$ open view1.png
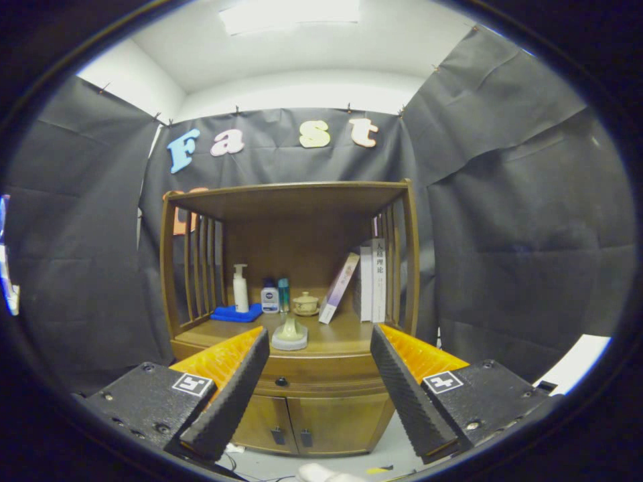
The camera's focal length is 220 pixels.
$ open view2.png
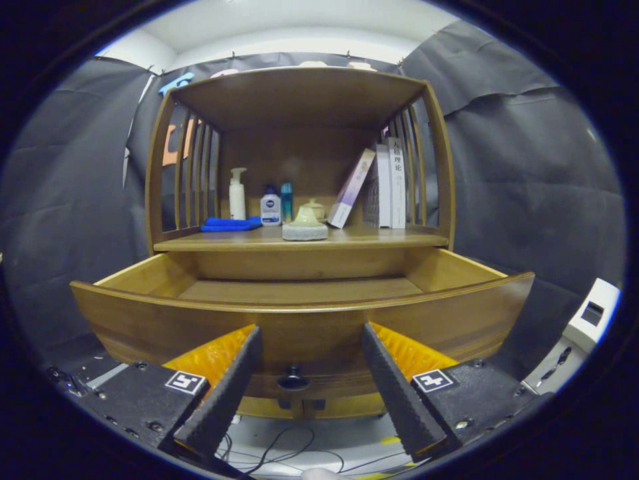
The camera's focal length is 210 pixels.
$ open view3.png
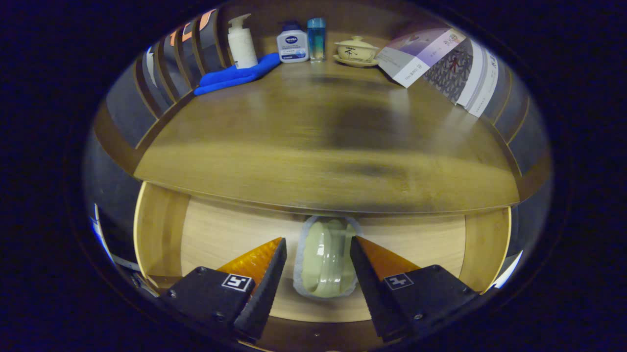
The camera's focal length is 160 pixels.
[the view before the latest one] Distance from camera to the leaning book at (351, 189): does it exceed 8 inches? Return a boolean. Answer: True
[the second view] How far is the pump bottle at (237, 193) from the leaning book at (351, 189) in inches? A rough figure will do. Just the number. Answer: 12
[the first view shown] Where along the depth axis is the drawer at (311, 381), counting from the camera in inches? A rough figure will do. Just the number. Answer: 14
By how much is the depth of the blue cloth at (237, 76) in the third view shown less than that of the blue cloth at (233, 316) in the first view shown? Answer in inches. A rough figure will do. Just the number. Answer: 16
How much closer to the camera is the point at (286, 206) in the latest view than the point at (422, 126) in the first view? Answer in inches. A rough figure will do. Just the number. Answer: 37
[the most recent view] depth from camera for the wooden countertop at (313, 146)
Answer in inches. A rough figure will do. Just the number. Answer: 4
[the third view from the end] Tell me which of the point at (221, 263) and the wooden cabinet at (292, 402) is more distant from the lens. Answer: point at (221, 263)
